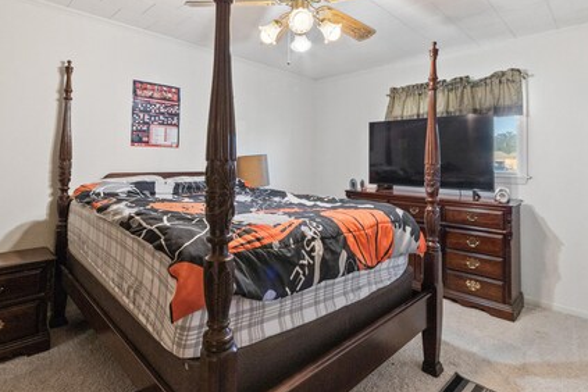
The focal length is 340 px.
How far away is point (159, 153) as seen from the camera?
3.36 metres

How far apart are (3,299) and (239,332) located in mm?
1876

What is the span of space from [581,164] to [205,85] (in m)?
3.60

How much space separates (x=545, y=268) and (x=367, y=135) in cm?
230

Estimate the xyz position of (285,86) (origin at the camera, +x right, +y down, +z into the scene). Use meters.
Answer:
(-0.11, -1.48, 4.52)

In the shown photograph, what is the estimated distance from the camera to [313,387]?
1.39m

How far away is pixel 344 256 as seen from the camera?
154 cm

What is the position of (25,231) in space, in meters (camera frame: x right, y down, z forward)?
(-2.08, 0.27, 2.64)

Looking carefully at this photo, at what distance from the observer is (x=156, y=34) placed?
320 cm

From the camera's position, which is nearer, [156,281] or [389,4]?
[156,281]

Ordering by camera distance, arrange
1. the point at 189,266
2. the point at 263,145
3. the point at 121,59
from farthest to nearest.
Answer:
the point at 263,145 → the point at 121,59 → the point at 189,266

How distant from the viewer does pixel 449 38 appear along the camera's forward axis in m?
3.23

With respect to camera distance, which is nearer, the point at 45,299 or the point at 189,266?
the point at 189,266

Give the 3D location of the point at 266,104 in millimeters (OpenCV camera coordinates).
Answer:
(-357, -1174, 4309)

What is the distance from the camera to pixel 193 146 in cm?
359

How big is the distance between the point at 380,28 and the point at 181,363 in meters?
2.99

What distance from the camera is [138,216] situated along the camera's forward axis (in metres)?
1.65

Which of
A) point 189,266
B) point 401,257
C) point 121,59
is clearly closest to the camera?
point 189,266

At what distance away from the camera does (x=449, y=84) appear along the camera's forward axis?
358 centimetres

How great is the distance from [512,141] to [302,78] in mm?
2694

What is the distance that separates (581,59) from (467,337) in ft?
8.30

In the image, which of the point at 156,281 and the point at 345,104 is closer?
the point at 156,281

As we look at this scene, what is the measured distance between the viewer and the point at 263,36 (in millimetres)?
2184
